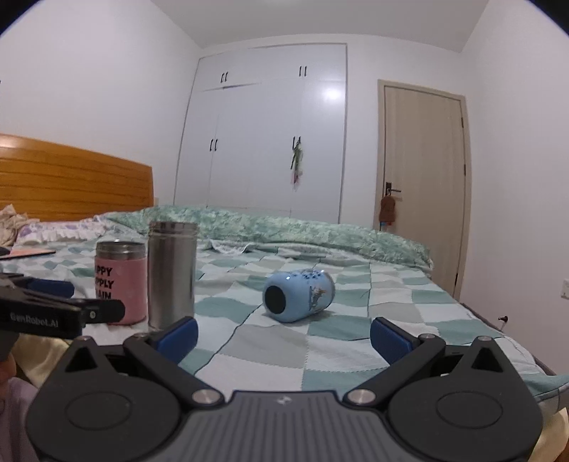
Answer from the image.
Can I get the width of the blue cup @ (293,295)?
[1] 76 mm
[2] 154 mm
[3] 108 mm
[1] 76 mm
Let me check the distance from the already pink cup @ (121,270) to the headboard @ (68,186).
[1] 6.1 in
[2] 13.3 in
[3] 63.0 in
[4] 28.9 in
[3] 63.0 in
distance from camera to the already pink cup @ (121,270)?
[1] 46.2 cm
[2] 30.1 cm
[2] 30.1 cm
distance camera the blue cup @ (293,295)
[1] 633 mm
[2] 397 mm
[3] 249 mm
[2] 397 mm
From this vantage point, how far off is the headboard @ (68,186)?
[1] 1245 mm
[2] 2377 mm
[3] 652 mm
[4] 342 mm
[1] 1245 mm
